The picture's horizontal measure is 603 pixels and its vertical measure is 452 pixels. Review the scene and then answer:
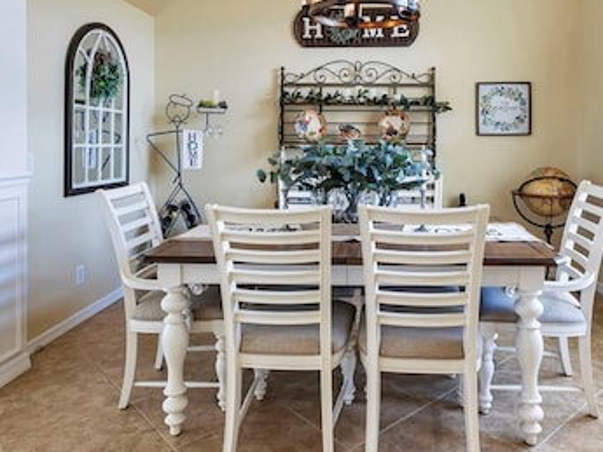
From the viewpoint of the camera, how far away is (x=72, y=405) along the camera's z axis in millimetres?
2584

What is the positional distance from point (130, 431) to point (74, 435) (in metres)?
0.24

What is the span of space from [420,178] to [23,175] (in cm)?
228

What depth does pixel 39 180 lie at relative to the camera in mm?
3265

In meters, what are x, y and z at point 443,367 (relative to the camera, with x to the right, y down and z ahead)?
(0.56, 0.54, 1.80)

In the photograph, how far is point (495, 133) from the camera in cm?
408

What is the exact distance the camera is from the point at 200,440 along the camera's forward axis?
2.23 meters

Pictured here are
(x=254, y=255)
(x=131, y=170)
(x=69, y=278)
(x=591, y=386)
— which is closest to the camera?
(x=254, y=255)

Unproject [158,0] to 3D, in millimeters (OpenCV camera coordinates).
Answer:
(-1368, -2219, 4473)

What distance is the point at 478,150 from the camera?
163 inches

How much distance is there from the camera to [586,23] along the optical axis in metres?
3.64

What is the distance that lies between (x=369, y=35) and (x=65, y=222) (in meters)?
2.93

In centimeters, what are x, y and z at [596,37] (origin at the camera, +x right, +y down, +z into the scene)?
(253, -161, 348)

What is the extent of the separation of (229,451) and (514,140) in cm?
353

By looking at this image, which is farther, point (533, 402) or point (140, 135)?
point (140, 135)

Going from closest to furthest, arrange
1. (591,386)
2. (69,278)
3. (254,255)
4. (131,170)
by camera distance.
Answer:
1. (254,255)
2. (591,386)
3. (69,278)
4. (131,170)

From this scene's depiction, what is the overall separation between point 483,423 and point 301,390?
93cm

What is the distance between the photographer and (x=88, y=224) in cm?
378

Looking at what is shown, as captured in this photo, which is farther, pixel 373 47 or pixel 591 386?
pixel 373 47

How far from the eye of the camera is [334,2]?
2249 millimetres

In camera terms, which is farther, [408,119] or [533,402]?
[408,119]

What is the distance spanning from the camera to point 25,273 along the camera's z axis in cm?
296

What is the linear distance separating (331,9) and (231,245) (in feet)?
4.86
